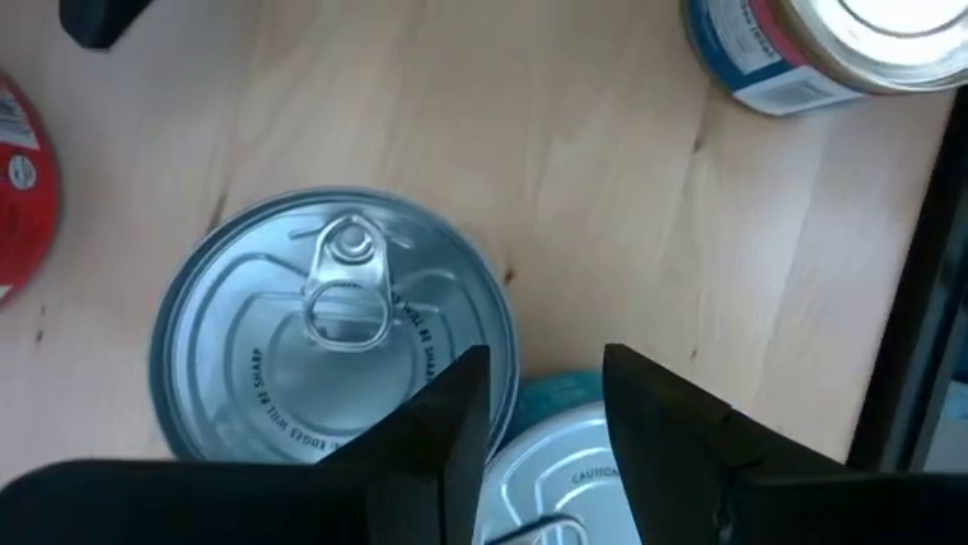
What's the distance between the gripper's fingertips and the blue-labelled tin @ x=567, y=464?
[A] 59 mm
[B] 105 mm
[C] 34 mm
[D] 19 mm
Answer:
C
